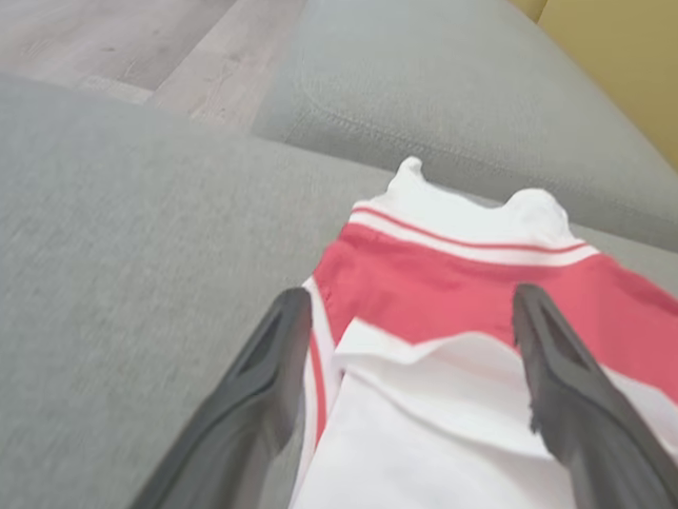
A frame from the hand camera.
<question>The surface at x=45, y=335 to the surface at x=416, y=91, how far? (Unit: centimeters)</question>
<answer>46.1 cm</answer>
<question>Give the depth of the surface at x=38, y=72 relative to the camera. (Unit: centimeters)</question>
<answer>109.5 cm</answer>
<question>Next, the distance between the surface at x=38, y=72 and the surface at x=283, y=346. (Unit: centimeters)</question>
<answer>122.5 cm</answer>
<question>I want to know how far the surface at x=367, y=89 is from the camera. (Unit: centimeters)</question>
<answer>54.0 cm</answer>
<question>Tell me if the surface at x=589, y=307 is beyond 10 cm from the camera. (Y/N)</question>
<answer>Y</answer>
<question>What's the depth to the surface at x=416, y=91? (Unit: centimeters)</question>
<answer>55.7 cm</answer>
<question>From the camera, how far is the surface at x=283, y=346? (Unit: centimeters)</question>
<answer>9.0 cm</answer>
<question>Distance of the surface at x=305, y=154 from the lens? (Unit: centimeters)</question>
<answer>36.5 cm</answer>
